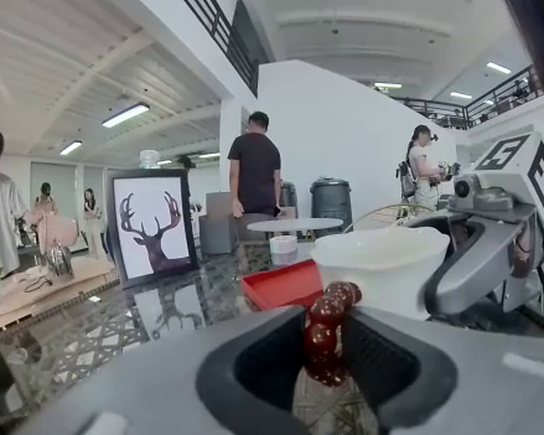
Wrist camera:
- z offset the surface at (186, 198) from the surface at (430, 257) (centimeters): 29
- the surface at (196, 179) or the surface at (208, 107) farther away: surface at (196, 179)
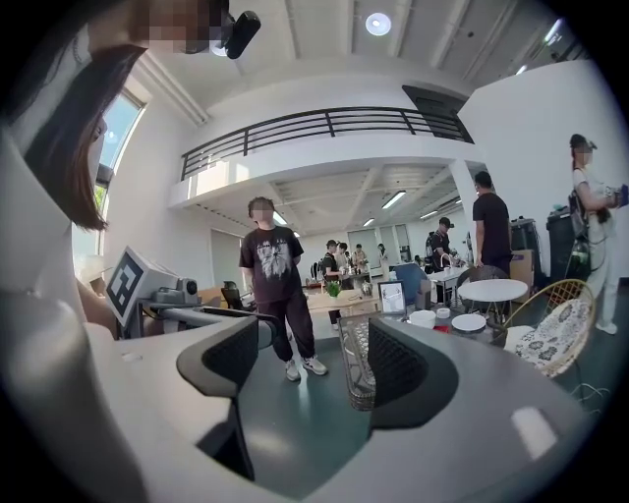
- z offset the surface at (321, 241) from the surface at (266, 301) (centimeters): 383
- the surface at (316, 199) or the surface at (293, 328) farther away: surface at (316, 199)
